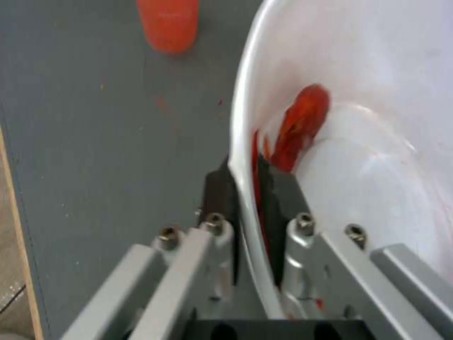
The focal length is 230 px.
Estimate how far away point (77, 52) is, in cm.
21.3
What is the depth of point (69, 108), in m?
0.193
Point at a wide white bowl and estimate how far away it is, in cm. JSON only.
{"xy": [359, 142], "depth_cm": 18.7}
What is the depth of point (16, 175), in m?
0.170
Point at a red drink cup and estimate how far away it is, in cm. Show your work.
Position in the image: (168, 19)
Opposite edges: (143, 27), (197, 27)
Apparent span = 197 − 143 = 54 px
True span ≈ 5.1 cm
Depth = focal length × true span ÷ apparent span = 230 × 5.1 ÷ 54 = 21.7 cm
